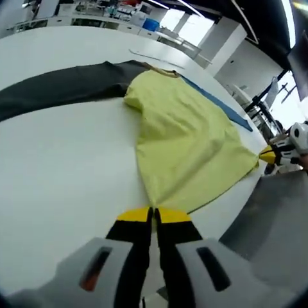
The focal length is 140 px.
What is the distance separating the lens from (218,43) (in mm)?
2864

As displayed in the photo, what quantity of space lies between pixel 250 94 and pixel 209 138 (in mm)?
5039

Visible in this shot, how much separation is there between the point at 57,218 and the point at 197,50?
122.38 inches

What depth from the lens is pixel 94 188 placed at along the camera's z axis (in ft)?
0.405

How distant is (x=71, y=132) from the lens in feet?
0.465

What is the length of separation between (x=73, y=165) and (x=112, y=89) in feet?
0.476

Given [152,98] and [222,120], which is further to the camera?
[222,120]

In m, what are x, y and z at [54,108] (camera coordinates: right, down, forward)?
(-0.140, -0.064, 0.145)

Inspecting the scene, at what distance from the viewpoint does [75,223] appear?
0.097 metres

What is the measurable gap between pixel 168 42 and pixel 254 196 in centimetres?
341.0

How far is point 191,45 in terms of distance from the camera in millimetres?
2064

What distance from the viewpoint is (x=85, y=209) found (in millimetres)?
108

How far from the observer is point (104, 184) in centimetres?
13.0

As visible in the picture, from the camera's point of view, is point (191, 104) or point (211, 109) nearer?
point (191, 104)

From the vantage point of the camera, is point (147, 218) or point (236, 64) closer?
point (147, 218)

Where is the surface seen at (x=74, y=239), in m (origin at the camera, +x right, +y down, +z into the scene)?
(-0.071, 0.077, 0.088)

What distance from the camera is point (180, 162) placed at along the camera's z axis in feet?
0.588
